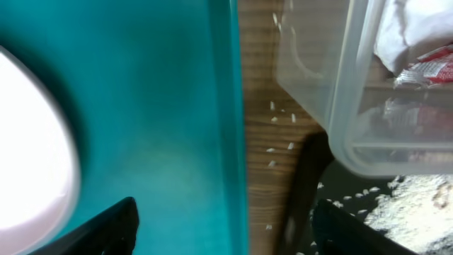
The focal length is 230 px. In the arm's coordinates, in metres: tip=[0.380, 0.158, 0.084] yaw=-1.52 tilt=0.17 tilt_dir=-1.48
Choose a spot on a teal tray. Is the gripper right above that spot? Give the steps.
Teal tray: pixel (134, 61)
Going straight down, the gripper lands at: (205, 125)
Gap right in the image: about -0.046 m
Gap up in the image: about 0.048 m
Image right, in the arm's axes = (cos(yaw), sin(yaw)) = (cos(-1.52), sin(-1.52)) = (0.051, -0.999)
Image up, in the arm's axes = (-sin(yaw), cos(yaw)) = (0.999, 0.051)
Move = gap right * image right + gap up * image up = -0.046 * (0.051, -0.999) + 0.048 * (0.999, 0.051) = (0.046, 0.048) m
New position = tip + move = (0.380, 0.158) + (0.046, 0.048) = (0.426, 0.206) m
Distance to move = sqrt(0.046^2 + 0.048^2) = 0.066 m
Lined up (within 0.02 m)? 0.066 >= 0.02, so no
